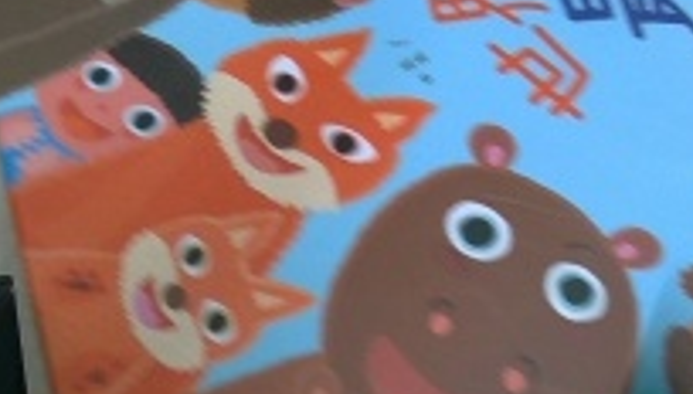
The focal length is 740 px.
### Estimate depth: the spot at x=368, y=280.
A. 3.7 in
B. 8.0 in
A

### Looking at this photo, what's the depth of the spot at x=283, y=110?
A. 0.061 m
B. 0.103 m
B

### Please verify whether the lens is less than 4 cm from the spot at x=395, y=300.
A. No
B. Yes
A

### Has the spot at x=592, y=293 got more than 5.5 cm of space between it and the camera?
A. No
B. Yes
B

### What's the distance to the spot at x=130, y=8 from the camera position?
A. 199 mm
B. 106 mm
B

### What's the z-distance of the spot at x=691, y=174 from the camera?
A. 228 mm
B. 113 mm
B

